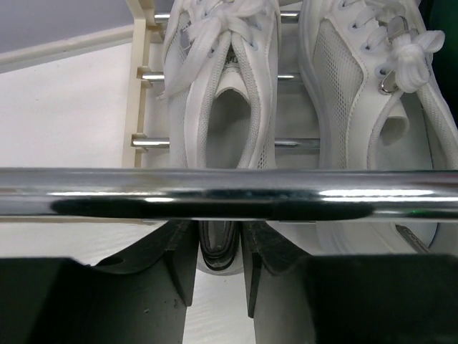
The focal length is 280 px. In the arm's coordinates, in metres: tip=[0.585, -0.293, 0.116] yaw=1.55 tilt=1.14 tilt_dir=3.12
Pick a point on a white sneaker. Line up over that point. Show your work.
White sneaker: pixel (360, 68)
Going straight down, the gripper lands at: (225, 221)
Gap right in the image: about 0.077 m
Gap up in the image: about 0.071 m
Image right, in the arm's axes = (cos(yaw), sin(yaw)) = (cos(1.55), sin(1.55)) = (0.021, 1.000)
Image up, in the arm's axes = (-sin(yaw), cos(yaw)) = (-1.000, 0.021)
Move = gap right * image right + gap up * image up = 0.077 * (0.021, 1.000) + 0.071 * (-1.000, 0.021) = (-0.069, 0.078) m
Goal = tip + move = (0.585, -0.293) + (-0.069, 0.078) = (0.516, -0.215) m
Length of the move = sqrt((-0.069)^2 + 0.078^2) = 0.104 m
Lined up already (within 0.02 m)? 0.104 >= 0.02, so no
